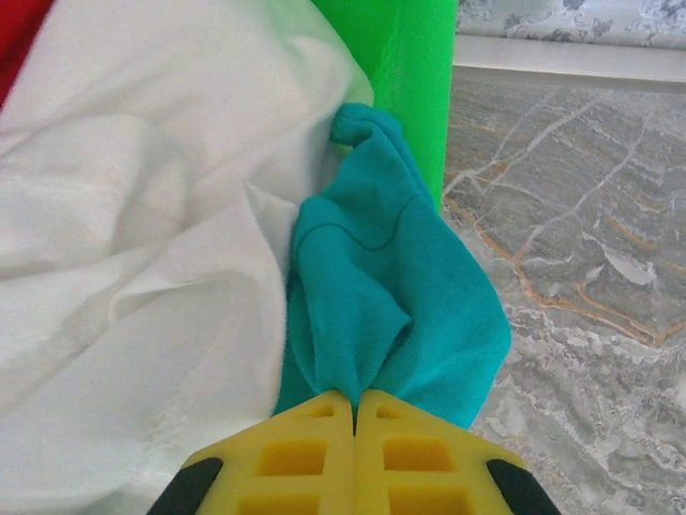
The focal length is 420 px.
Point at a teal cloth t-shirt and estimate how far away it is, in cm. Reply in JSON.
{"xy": [397, 313], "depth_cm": 9.7}
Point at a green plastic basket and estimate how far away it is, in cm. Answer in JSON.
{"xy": [399, 40], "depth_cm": 15.1}
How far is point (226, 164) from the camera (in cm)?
13.1
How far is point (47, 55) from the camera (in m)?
0.122
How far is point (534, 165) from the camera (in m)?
0.231
